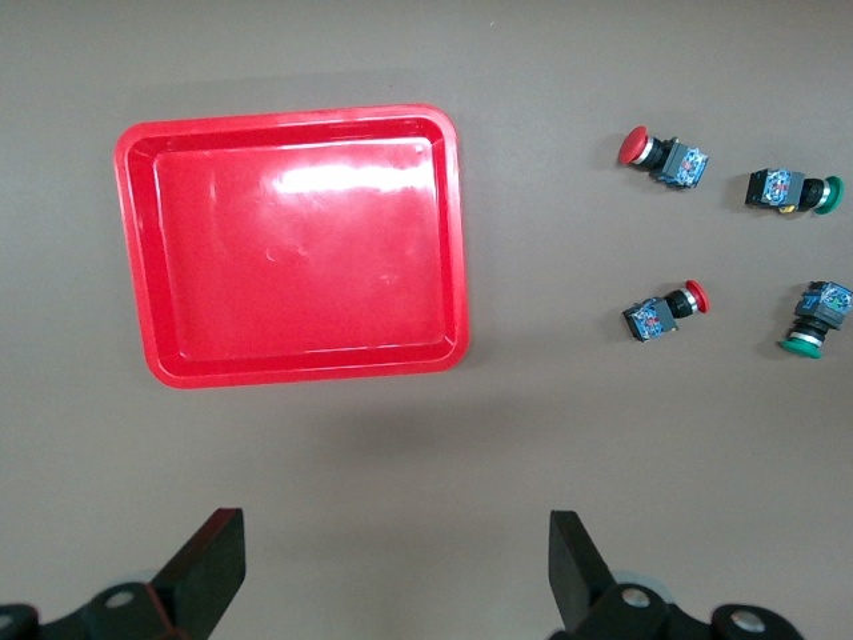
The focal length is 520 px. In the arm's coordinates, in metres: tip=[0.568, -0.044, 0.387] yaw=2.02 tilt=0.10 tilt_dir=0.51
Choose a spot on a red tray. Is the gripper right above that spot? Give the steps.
Red tray: at (295, 246)
Going straight down, the gripper lands at: (418, 315)
Gap right in the image ≈ -0.126 m
Gap up in the image ≈ 0.076 m
Image right, in the arm's axes = (cos(yaw), sin(yaw)) = (cos(2.02), sin(2.02)) = (-0.434, 0.901)
Image up, in the arm's axes = (-sin(yaw), cos(yaw)) = (-0.901, -0.434)
Move = gap right × image right + gap up × image up = -0.126 × (-0.434, 0.901) + 0.076 × (-0.901, -0.434) = (-0.014, -0.147) m
New position = tip + move = (0.568, -0.044) + (-0.014, -0.147) = (0.554, -0.191) m
Length of the move = √((-0.014)² + (-0.147)²) = 0.148 m
Lined up (within 0.02 m)? 0.148 ≥ 0.02, so no
